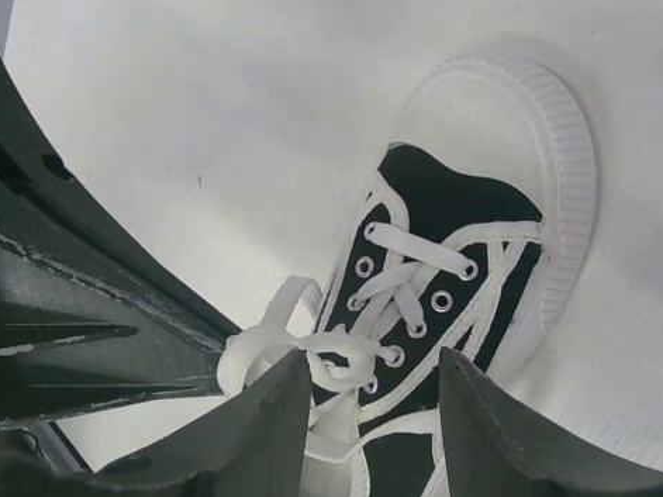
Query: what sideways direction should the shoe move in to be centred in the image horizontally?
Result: left
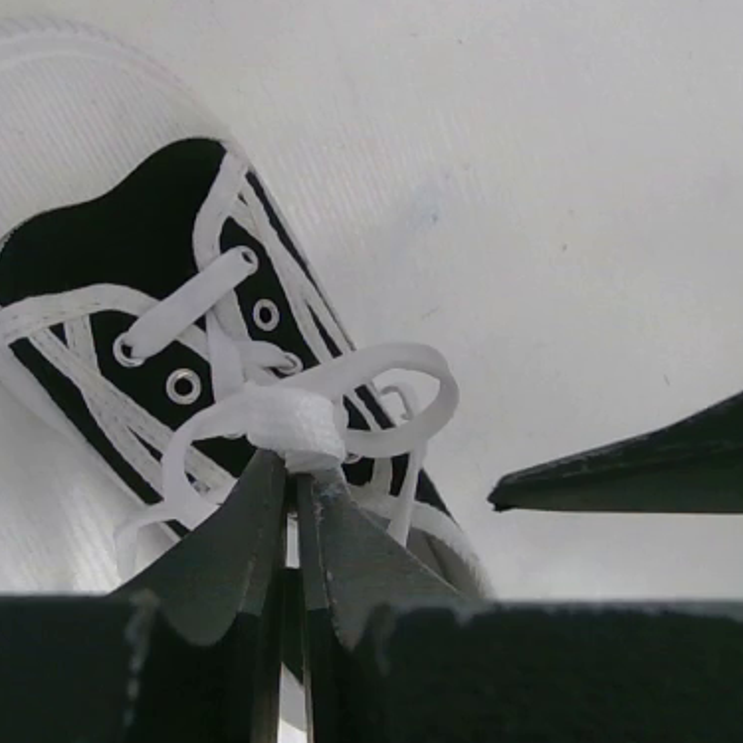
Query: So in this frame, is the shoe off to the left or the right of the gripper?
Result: left
